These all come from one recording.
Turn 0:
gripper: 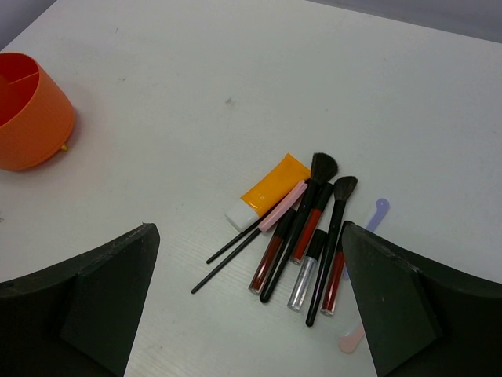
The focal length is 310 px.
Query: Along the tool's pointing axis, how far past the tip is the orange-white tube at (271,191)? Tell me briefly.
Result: Around 156 millimeters forward.
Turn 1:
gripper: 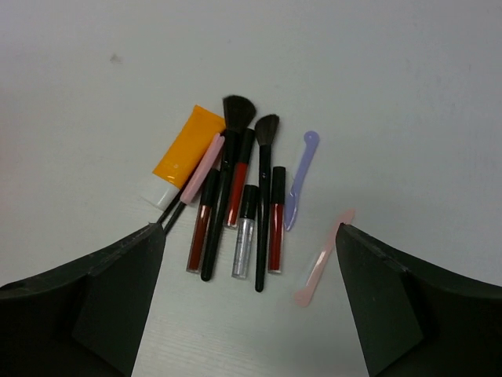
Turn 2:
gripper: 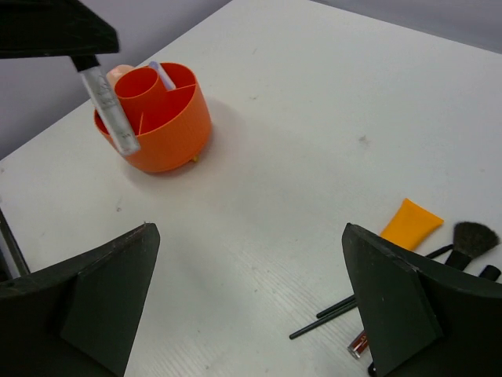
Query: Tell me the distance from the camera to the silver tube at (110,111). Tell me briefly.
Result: 194 millimeters or so.
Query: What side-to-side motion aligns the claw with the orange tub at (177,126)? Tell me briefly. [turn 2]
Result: About 90 millimeters left.
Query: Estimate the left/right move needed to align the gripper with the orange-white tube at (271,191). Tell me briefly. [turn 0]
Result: That's 26 millimeters right.
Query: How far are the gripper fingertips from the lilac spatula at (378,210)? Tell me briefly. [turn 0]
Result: The lilac spatula at (378,210) is 257 millimeters away.
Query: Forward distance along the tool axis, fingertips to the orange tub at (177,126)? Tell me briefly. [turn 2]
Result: Roughly 229 millimeters.
